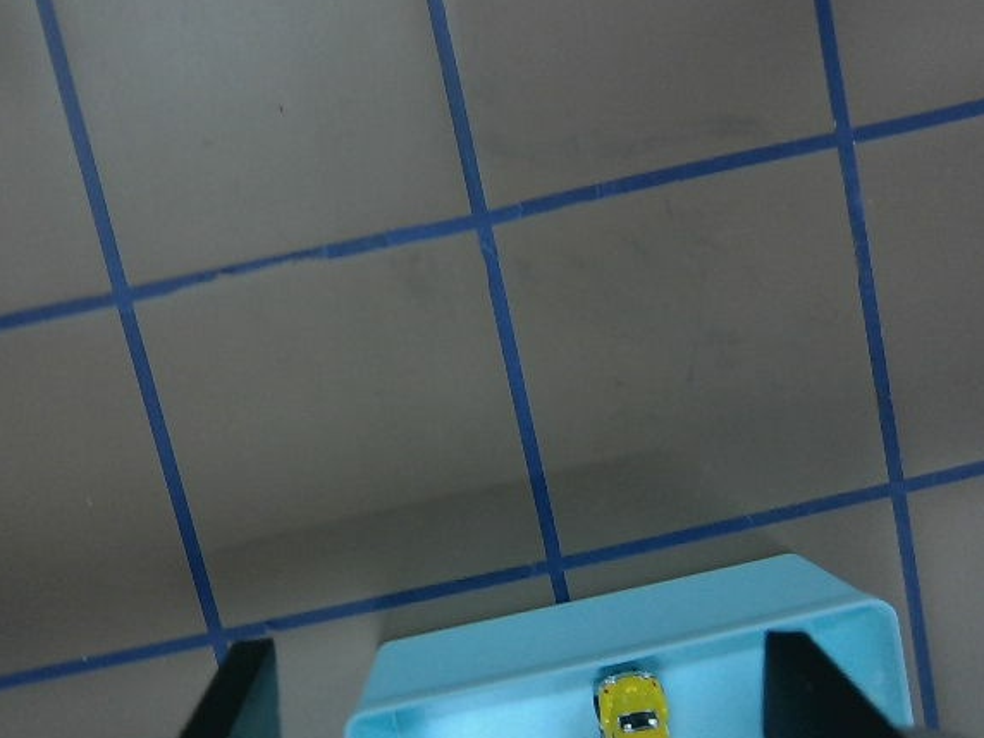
**Question:** What does the arm have to do, in the gripper's frame, to bring its fingertips to the yellow beetle car at (630, 701)?
1. left 3.8 in, up 7.3 in, forward 12.9 in
2. right 3.8 in, down 7.3 in, forward 12.9 in
3. right 3.8 in, up 7.3 in, forward 12.9 in
4. left 3.8 in, down 7.3 in, forward 12.9 in
**Answer:** 2

